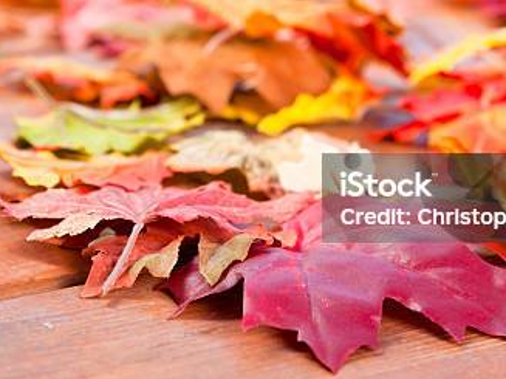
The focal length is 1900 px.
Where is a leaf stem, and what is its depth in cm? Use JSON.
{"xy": [123, 259], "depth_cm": 53.4}
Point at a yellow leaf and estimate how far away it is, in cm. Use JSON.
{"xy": [499, 40], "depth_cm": 64.8}
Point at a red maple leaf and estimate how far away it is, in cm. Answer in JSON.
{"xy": [362, 290], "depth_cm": 51.8}
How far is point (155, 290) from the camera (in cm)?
54.0
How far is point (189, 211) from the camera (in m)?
0.544
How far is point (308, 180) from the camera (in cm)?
59.4
